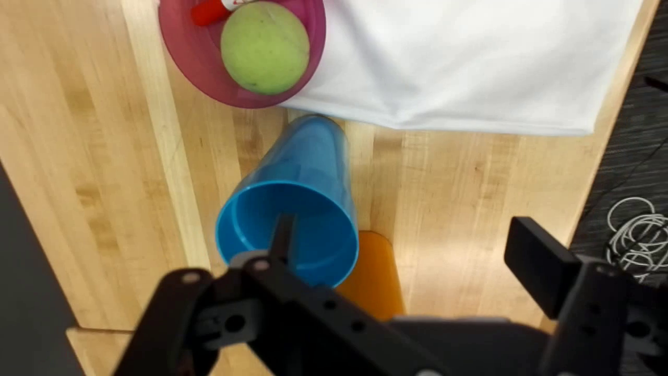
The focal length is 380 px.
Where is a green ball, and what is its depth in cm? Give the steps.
Location: (265, 46)
Edges: (221, 48), (309, 48)
Apparent span = 309 - 221 = 88 px
Real span: about 6.1 cm
Depth = focal length * real span / apparent span = 380 * 6.1 / 88 = 26.3 cm
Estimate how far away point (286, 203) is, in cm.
29.4
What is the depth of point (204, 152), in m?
0.369
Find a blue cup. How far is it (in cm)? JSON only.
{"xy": [298, 183], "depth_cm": 21.1}
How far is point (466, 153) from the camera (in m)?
0.354
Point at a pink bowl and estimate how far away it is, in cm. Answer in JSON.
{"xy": [191, 40], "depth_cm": 29.4}
